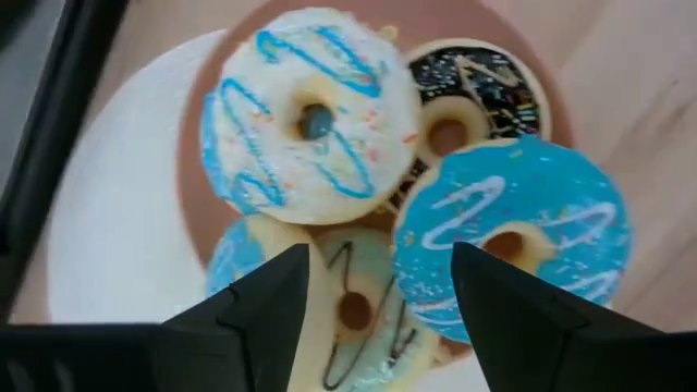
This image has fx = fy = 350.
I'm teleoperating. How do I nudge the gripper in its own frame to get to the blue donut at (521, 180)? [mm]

Move 43 millimeters right, 24 millimeters up and 8 millimeters forward.

